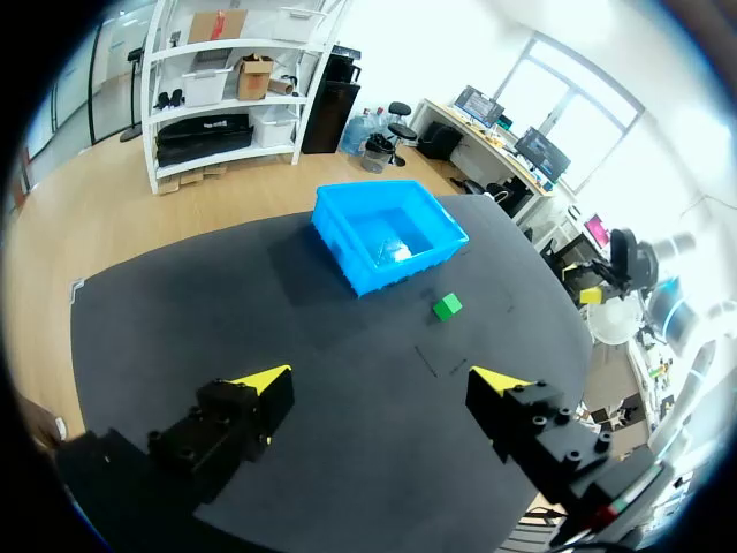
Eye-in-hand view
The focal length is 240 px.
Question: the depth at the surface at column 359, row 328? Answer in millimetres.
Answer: 312

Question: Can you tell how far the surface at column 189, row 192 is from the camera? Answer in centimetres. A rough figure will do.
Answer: 112

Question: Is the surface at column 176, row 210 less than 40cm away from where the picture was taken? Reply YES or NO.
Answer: NO.

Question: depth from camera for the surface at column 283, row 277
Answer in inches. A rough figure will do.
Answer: 12

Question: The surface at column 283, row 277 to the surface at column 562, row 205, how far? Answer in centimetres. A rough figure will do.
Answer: 328

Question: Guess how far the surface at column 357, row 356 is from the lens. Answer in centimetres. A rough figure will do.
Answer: 29

